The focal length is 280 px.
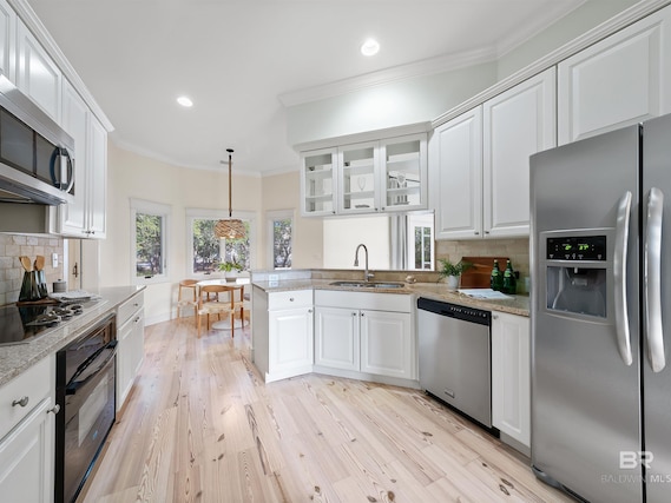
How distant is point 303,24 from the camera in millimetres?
2013

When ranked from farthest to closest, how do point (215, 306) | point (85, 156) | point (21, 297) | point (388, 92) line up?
point (215, 306) → point (388, 92) → point (85, 156) → point (21, 297)

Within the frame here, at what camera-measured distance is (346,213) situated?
2887 mm

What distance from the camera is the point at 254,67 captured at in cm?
246

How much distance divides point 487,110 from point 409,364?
2.10 meters

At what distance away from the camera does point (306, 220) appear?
523 cm

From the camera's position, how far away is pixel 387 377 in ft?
8.37

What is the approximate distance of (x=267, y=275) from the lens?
2954 mm

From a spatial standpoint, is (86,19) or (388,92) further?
(388,92)

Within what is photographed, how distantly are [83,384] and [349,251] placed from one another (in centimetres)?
385

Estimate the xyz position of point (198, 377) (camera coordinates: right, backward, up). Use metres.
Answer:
(-1.34, -2.63, -1.22)

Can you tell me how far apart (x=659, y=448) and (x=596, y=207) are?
970mm

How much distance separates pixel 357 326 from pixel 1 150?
2.42 m

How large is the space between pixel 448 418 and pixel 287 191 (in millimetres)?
4503

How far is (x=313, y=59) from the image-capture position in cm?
241

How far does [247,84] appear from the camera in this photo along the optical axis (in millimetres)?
2698

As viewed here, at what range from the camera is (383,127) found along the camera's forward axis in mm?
2685

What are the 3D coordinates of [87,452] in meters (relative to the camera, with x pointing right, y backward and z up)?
(-1.25, -1.34, -1.02)

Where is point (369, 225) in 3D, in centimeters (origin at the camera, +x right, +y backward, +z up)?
(52, -447, 41)

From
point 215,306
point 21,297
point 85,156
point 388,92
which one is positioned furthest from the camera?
point 215,306

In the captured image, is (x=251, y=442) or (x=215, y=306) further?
(x=215, y=306)

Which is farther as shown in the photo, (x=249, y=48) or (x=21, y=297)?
(x=249, y=48)

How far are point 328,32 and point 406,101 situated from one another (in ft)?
3.07
